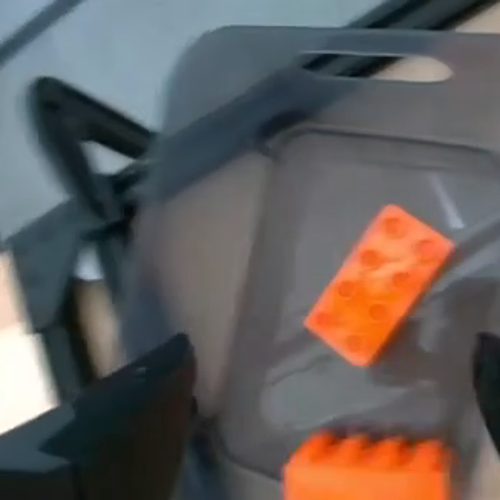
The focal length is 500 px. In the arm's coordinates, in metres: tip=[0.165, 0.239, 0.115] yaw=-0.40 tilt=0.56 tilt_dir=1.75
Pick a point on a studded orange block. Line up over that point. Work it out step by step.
Studded orange block: pixel (401, 252)
Going straight down, the gripper lands at: (401, 347)
Gap right in the picture ≈ 0.005 m
Gap up in the picture ≈ 0.039 m
Picture right, in the arm's axes = (cos(yaw), sin(yaw)) = (cos(-0.40), sin(-0.40)) = (0.921, -0.389)
Picture up, in the arm's axes = (-sin(yaw), cos(yaw)) = (0.389, 0.921)
Move = gap right · picture right + gap up · picture up = 0.005 · (0.921, -0.389) + 0.039 · (0.389, 0.921) = (0.020, 0.034) m
New position = tip + move = (0.165, 0.239) + (0.020, 0.034) = (0.185, 0.273) m
Distance to move = √(0.020² + 0.034²) = 0.039 m
Lined up already (within 0.02 m)? 0.039 ≥ 0.02, so no
